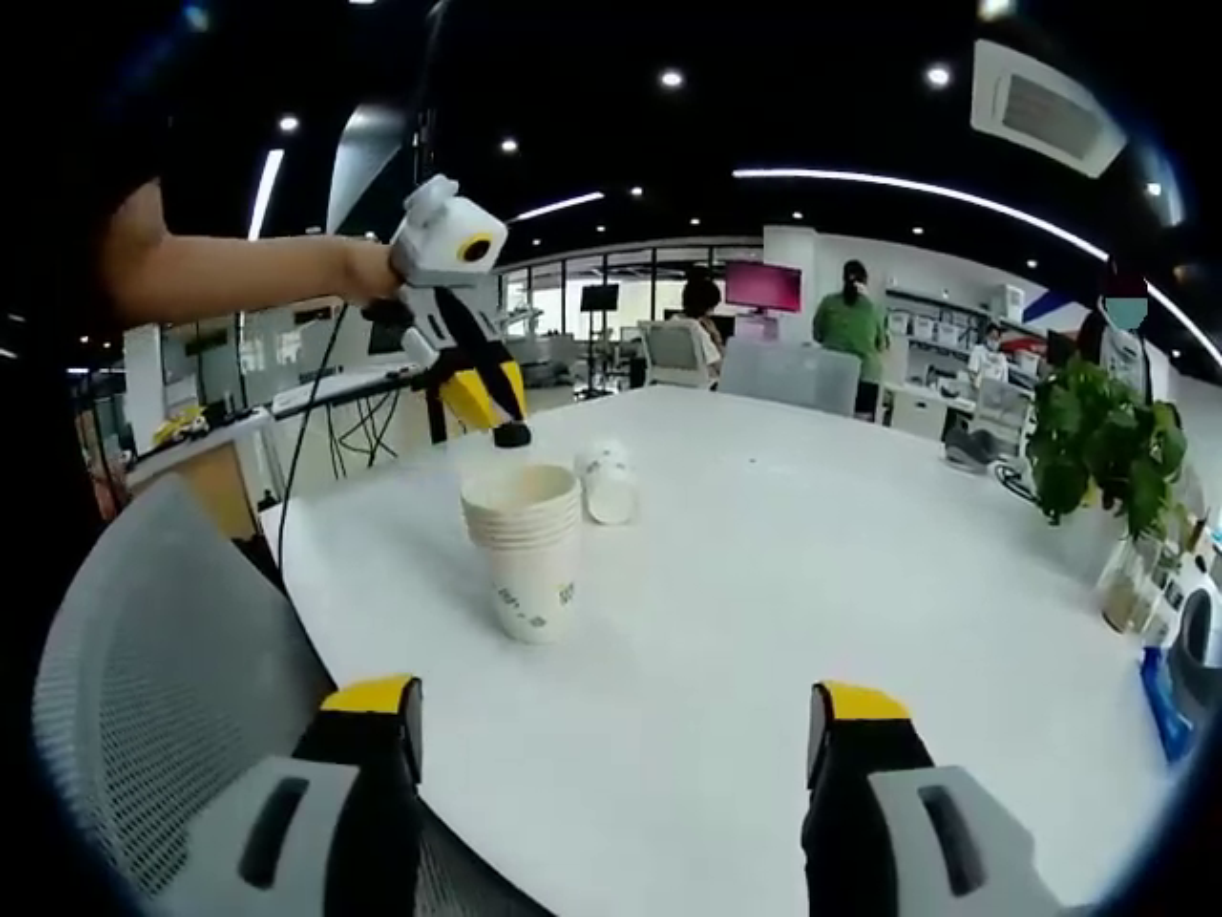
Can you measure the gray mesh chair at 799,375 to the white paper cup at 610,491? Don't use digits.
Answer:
ninety-four centimetres
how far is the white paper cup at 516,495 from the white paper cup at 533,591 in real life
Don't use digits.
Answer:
seven centimetres
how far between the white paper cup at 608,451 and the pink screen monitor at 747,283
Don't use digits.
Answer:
two hundred eighty-four centimetres
